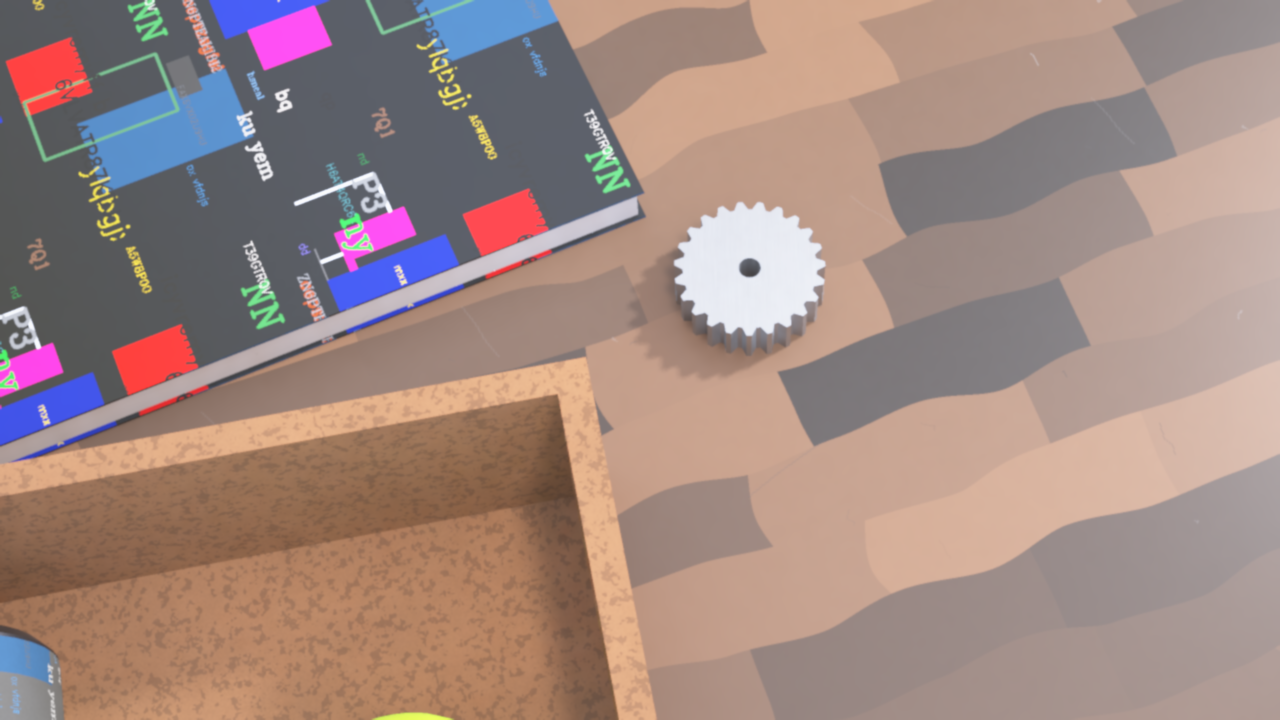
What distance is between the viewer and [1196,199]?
0.709 meters

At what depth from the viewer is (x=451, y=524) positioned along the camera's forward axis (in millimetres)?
667

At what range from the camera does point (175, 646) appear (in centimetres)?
65.4

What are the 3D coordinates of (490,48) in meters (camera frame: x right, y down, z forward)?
(-0.048, -0.099, 0.723)

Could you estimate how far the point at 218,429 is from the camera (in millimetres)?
604

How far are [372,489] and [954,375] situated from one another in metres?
0.179

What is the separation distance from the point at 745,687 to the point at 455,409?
120mm

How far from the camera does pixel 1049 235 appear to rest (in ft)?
2.314

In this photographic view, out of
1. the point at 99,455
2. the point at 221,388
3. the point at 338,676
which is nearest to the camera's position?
the point at 99,455

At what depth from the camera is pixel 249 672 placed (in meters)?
0.650

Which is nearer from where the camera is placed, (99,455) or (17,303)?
(99,455)

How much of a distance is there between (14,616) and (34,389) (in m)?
0.068

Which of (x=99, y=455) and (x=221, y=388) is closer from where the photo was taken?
(x=99, y=455)

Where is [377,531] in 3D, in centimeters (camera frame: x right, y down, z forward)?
(-7.7, 5.0, 66.6)

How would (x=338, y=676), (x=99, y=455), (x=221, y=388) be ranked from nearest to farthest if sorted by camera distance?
1. (x=99, y=455)
2. (x=338, y=676)
3. (x=221, y=388)

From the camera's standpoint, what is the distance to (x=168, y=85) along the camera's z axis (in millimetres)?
722

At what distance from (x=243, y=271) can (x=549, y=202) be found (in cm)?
9.6

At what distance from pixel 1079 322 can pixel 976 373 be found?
0.036m

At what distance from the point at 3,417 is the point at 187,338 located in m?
0.058

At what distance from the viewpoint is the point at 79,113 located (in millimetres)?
718

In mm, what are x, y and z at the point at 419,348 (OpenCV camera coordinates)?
(-68, -4, 696)

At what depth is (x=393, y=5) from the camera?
2.401 feet
